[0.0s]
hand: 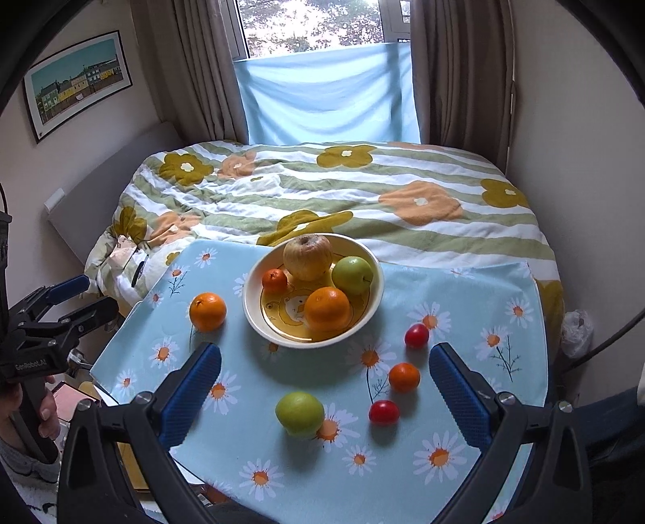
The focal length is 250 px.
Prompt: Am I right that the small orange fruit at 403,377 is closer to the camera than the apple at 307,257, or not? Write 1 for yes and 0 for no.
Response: 1

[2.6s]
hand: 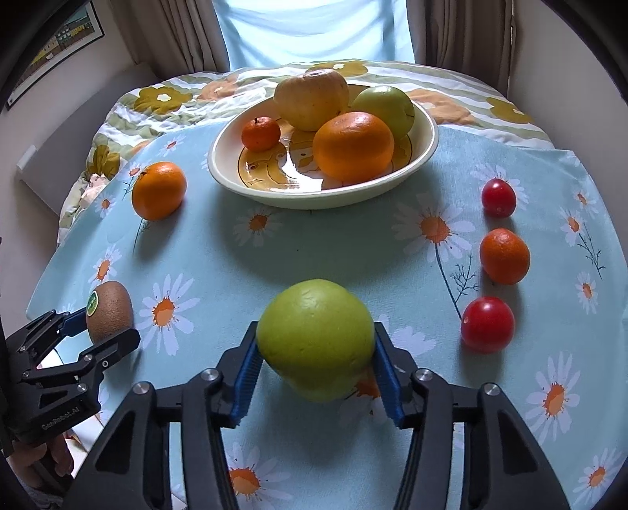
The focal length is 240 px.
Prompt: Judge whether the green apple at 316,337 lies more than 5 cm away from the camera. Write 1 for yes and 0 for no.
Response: 1

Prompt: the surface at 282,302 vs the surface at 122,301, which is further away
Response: surface at 122,301

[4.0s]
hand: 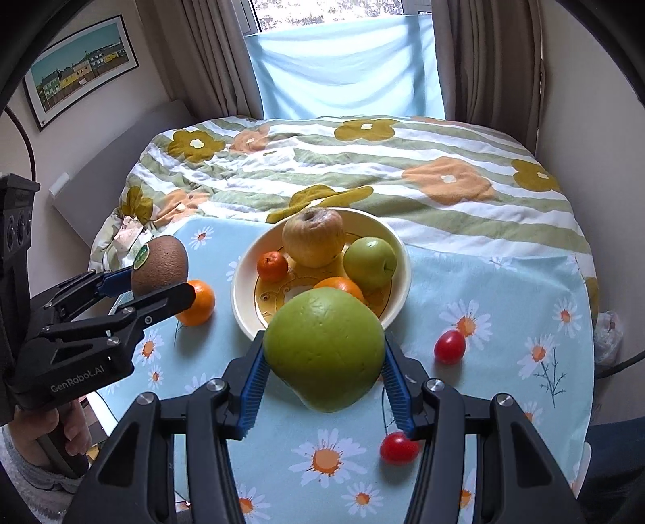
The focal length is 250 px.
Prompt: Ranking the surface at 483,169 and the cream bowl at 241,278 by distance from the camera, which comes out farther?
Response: surface at 483,169

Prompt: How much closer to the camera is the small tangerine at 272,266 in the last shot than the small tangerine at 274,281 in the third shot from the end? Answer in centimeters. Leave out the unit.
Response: 7.3

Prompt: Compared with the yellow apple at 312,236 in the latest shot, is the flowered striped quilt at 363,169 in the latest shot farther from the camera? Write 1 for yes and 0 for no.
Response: 1

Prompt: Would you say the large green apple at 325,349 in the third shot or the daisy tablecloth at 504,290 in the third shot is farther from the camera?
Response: daisy tablecloth

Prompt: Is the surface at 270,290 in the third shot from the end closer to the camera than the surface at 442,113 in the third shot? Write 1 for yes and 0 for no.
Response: 1

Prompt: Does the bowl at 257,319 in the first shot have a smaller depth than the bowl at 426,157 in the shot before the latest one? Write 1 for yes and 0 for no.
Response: 0

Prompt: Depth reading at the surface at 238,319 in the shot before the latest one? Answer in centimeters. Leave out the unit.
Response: 14.3

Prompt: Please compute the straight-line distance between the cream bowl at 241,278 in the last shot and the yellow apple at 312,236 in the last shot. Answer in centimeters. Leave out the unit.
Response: 10.3

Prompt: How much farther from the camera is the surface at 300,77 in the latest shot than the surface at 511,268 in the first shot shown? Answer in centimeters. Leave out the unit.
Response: 79.1

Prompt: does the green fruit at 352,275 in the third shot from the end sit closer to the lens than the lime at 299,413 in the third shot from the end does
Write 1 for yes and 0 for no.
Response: 0

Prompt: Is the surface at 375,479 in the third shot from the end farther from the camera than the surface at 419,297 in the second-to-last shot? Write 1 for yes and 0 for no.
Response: 1

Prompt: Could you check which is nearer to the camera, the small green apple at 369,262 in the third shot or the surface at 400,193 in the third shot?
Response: small green apple at 369,262 in the third shot

